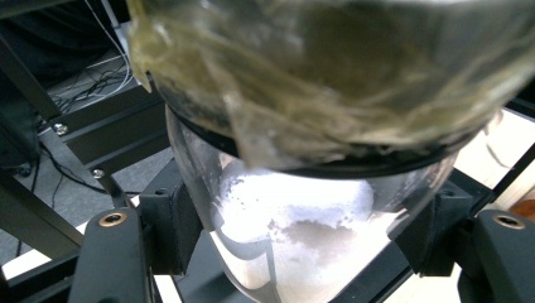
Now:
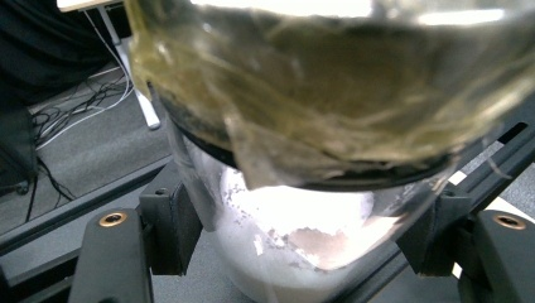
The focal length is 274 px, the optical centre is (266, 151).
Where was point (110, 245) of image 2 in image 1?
on the gripper
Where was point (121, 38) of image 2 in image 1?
[121, 23]
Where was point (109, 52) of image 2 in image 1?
[109, 39]
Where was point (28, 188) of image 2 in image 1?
[30, 171]
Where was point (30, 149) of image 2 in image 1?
[33, 134]
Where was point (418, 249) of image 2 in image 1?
on the gripper
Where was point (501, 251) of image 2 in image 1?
on the gripper
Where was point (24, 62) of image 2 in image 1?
[25, 49]
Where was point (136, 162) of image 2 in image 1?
hidden
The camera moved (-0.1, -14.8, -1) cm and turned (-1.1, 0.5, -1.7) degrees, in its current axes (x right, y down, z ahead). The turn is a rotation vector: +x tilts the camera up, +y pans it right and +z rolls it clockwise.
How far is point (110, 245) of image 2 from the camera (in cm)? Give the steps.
In image 1: it moves with the camera, so can't triangulate
Depth ≈ 6.0 cm
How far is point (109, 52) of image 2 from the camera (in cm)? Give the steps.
In image 1: (109, 39)
Lens distortion: small
With the camera's turn undone = (109, 39) rotated by (1.1, -0.5, 1.7) degrees = (108, 28)
Disparity in y = 28 − 52 = -24 px
Pixels from centre = 28 − 151 = -123 px
Depth = (focal length × move down − pixels from centre × move ahead) ÷ disparity = (274 × (-14.8) − (-123) × (-1)) ÷ (-24) = (-4055.2 − 123) ÷ (-24) = -4178.2 ÷ (-24) = 174.1 cm
